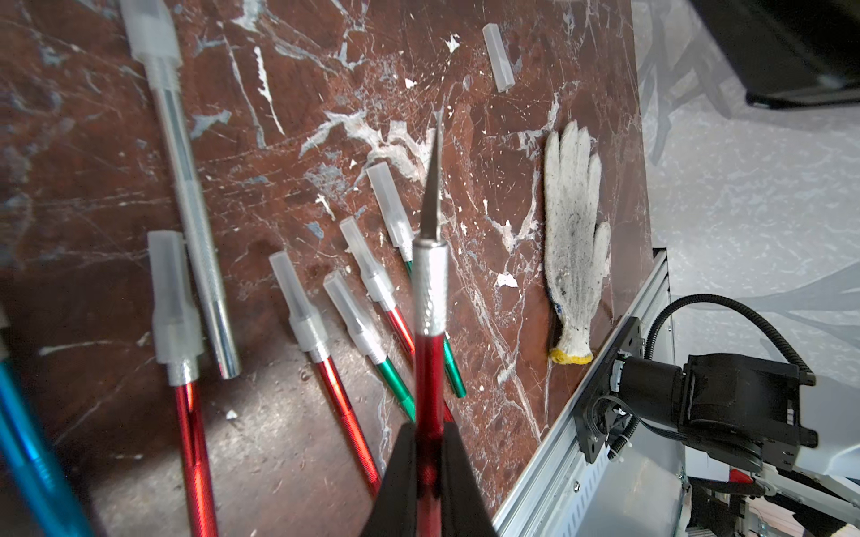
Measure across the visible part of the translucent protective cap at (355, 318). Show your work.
Actual size ~ 5.0 cm
Edges: (330, 272), (380, 363)
Apparent size = sqrt((380 - 330)**2 + (363 - 272)**2) = 104 px
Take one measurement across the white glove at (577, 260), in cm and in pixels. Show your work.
Actual size ~ 22.0 cm
Edges: (577, 125), (577, 363)
Apparent size = 363 - 125 = 238 px
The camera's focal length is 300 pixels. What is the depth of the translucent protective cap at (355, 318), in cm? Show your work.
Depth = focal length * actual size / apparent size = 300 * 5.0 / 104 = 14.4 cm
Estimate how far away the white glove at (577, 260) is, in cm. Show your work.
Depth = focal length * actual size / apparent size = 300 * 22.0 / 238 = 27.7 cm
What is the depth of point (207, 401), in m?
0.113
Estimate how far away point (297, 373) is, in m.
0.134
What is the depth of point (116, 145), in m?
0.096
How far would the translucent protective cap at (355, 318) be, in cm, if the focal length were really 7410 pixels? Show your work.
Depth = focal length * actual size / apparent size = 7410 * 5.0 / 104 = 356.2 cm
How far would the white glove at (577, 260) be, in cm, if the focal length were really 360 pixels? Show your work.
Depth = focal length * actual size / apparent size = 360 * 22.0 / 238 = 33.3 cm
